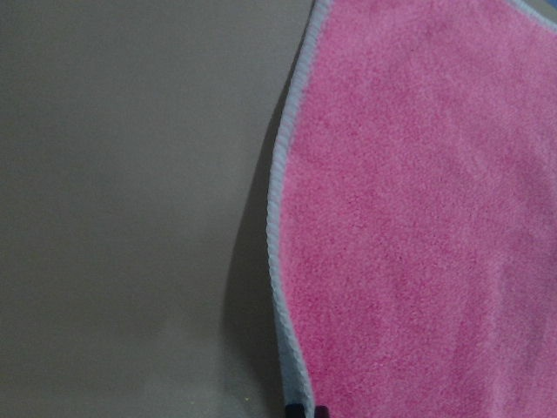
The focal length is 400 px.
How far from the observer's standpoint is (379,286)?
0.186 m

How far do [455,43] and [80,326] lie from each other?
21.4cm

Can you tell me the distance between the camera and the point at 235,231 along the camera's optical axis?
168mm

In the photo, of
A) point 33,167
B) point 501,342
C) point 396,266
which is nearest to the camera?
point 33,167

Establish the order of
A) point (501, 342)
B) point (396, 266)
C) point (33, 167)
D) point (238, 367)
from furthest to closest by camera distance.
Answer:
point (501, 342), point (396, 266), point (238, 367), point (33, 167)

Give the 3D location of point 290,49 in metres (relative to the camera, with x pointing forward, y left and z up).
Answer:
(0.175, -0.005, 0.070)

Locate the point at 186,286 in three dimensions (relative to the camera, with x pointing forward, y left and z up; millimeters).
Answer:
(162, 37, -30)

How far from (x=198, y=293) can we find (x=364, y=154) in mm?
96

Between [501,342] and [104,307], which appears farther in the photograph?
[501,342]

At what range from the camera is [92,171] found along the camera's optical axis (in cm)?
15.0

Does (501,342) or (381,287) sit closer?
(381,287)

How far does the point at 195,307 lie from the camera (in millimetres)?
163

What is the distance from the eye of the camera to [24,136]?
0.469 ft

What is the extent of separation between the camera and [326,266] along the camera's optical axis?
17.7 cm

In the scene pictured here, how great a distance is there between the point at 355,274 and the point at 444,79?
0.108m

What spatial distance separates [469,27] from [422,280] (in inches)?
5.19

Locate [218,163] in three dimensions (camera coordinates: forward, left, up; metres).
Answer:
(0.166, 0.025, 0.019)

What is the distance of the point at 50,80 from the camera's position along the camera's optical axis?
5.72 inches

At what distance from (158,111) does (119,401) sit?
11.3cm

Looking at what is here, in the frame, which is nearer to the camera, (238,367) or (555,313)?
(238,367)

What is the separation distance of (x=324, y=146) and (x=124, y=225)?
0.296 feet

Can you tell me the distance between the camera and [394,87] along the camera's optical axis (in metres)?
0.192

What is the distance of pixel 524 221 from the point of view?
0.221m
